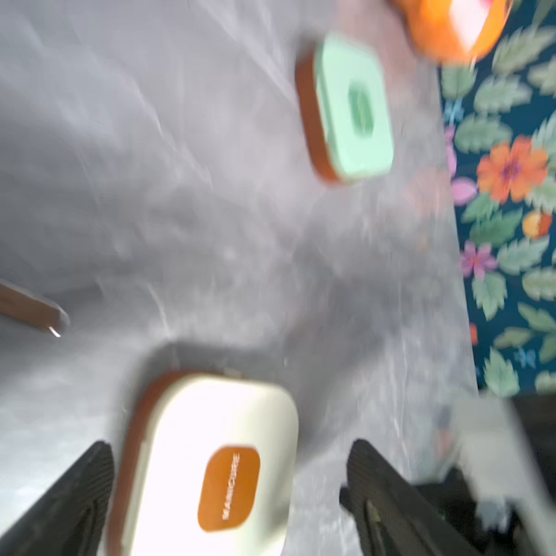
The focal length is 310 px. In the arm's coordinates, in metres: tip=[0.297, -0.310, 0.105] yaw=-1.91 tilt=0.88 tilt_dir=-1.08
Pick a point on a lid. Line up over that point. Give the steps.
Lid: pixel (351, 95)
Where the gripper would land: (130, 402)
Error right in the image ≈ 0.174 m
Error up in the image ≈ 0.223 m
Image right, in the arm's axes = (cos(yaw), sin(yaw)) = (cos(-1.91), sin(-1.91)) = (-0.333, -0.943)
Image up, in the arm's axes = (-sin(yaw), cos(yaw)) = (0.943, -0.333)
Move = error right × image right + error up × image up = 0.174 × (-0.333, -0.943) + 0.223 × (0.943, -0.333) = (0.152, -0.238) m
New position = tip + move = (0.297, -0.310) + (0.152, -0.238) = (0.449, -0.548) m
Distance to move = √(0.152² + (-0.238)²) = 0.282 m
Lined up to begin with (within 0.02 m)? 0.282 ≥ 0.02, so no
